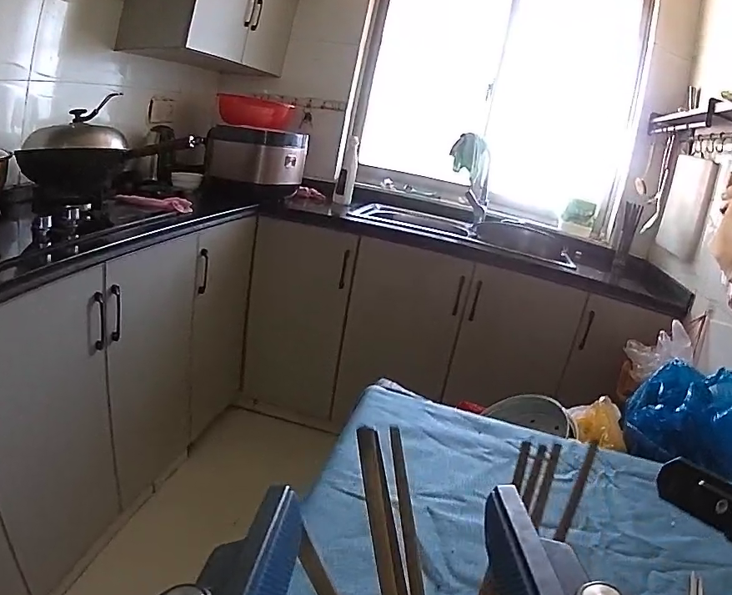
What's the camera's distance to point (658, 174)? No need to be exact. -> That's 170 centimeters.
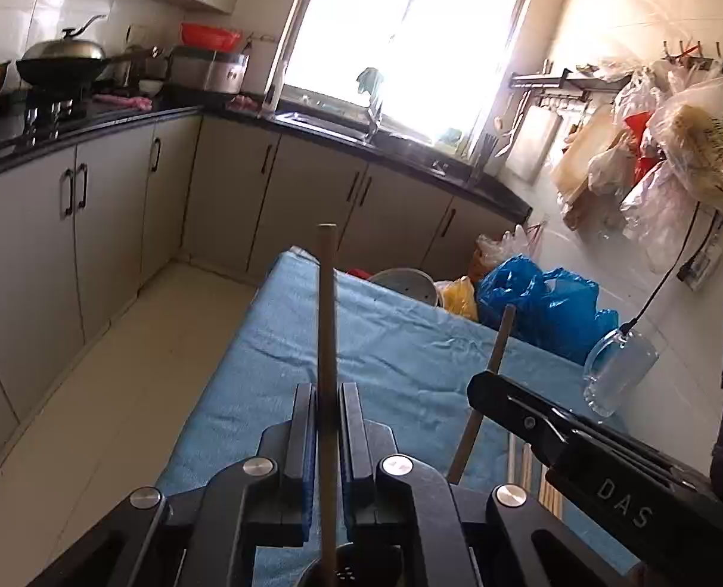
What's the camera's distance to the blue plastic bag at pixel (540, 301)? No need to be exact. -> That's 83 centimeters.
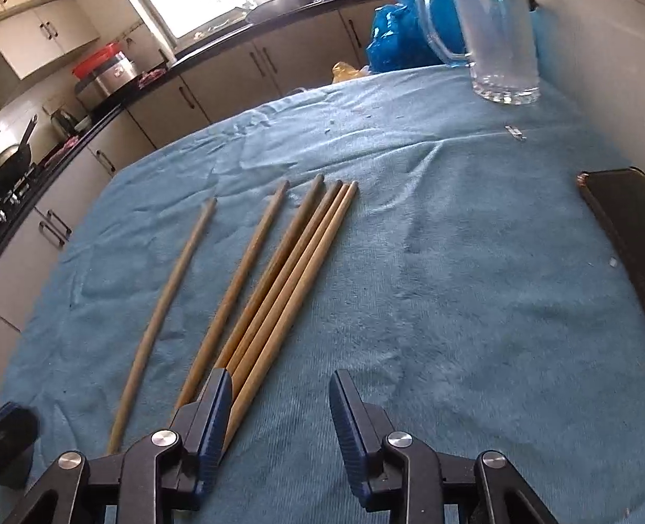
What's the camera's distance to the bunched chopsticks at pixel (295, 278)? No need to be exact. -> That's 19 centimeters.
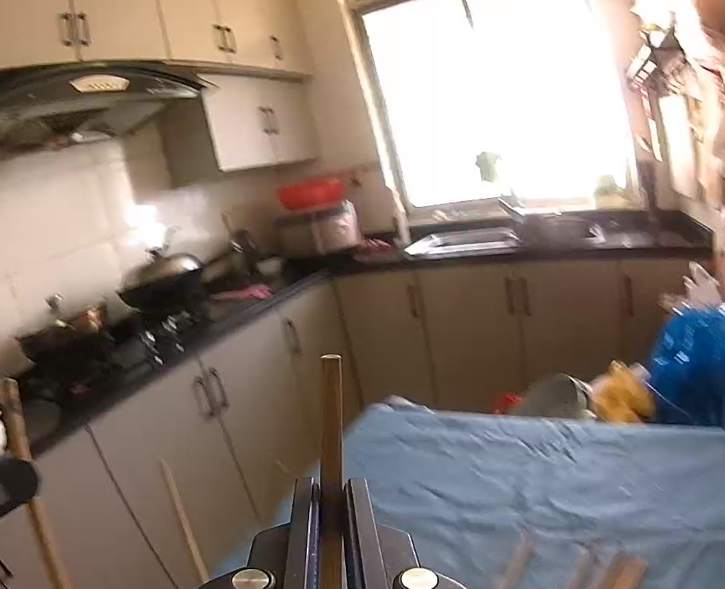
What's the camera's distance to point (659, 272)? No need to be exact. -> That's 124 centimeters.
